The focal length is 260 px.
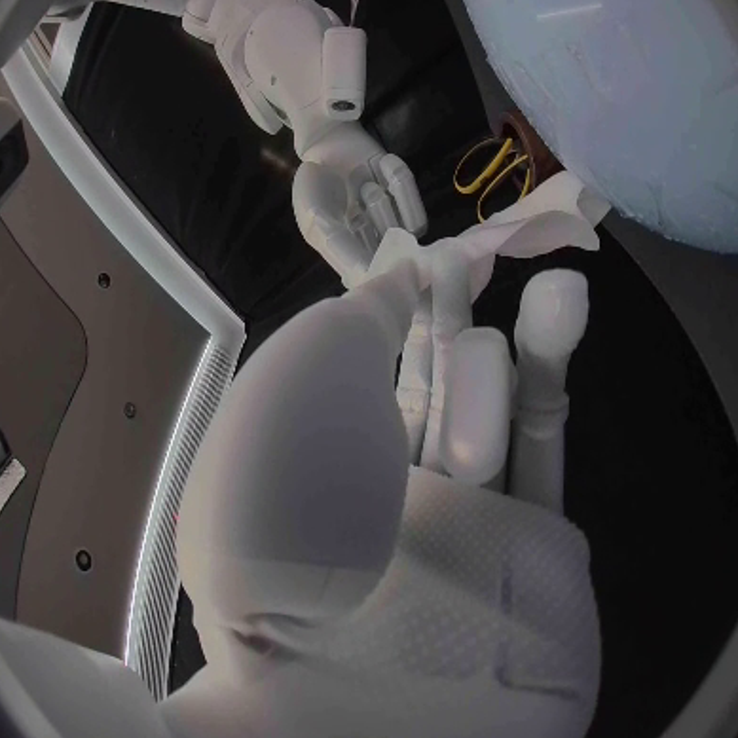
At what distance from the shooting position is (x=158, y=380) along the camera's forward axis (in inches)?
40.73

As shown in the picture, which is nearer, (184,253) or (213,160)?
(213,160)

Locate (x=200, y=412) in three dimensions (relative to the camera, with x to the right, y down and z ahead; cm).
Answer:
(-88.4, 19.8, 118.7)

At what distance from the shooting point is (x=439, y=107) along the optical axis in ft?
2.490

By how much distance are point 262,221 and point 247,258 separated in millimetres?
234

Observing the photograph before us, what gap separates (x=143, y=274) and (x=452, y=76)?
1.626 m

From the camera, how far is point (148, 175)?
0.912 m

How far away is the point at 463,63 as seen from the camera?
24.87 inches

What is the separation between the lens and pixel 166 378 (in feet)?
3.512

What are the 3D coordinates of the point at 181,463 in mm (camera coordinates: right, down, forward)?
(-910, 389, 1042)

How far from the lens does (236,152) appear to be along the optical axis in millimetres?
895

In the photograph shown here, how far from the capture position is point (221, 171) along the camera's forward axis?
3.110 ft

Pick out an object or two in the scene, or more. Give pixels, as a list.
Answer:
- balloon [647, 46]
- mask [522, 228]

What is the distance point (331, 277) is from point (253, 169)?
0.549 metres

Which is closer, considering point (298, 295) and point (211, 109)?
point (211, 109)

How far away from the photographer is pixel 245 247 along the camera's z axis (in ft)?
4.034

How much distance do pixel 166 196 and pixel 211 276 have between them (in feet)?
1.563

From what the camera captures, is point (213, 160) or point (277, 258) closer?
point (213, 160)
